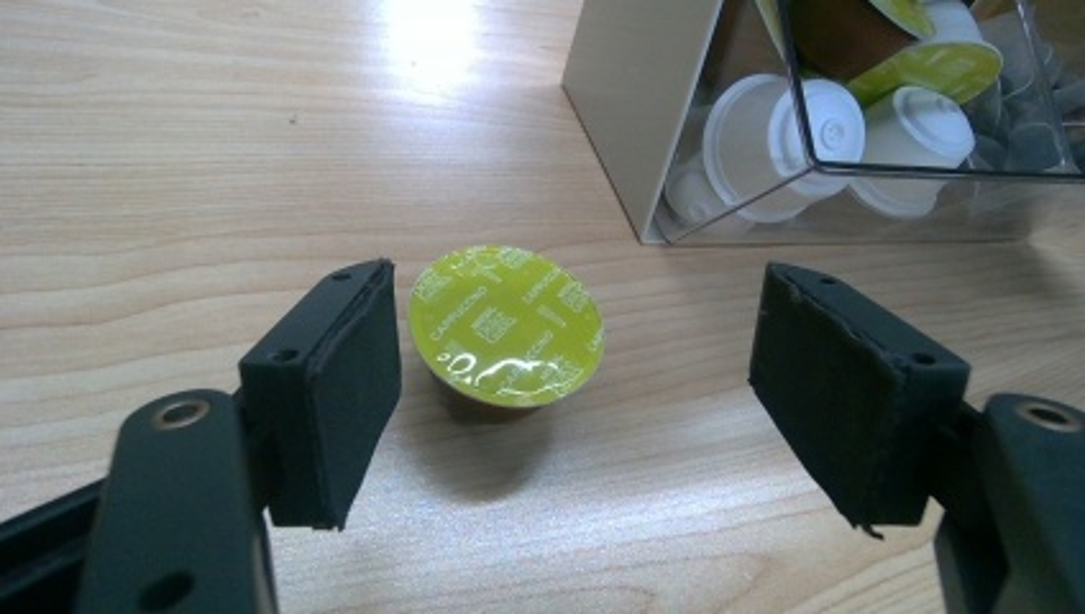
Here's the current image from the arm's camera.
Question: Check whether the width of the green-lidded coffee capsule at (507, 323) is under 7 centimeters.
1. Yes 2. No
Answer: 1

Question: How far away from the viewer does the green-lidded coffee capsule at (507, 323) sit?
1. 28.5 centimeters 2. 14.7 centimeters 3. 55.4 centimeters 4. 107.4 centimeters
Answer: 2

